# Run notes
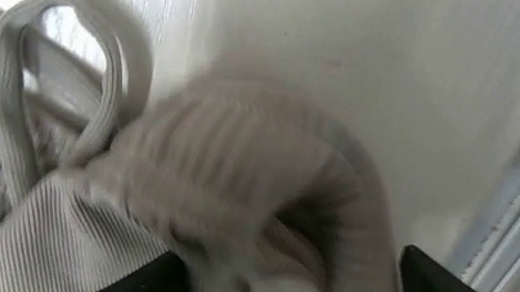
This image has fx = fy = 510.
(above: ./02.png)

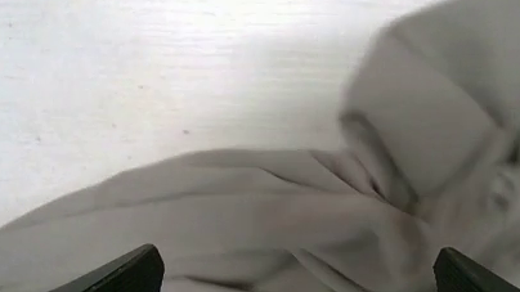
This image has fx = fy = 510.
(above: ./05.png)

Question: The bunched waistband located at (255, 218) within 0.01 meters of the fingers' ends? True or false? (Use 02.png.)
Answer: False.

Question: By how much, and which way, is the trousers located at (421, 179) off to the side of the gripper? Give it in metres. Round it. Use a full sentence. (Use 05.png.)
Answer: Measured sideways from the fingers, the position of the trousers located at (421, 179) is 0.06 meters right.

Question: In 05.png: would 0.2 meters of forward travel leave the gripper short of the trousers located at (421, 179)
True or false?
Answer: False.

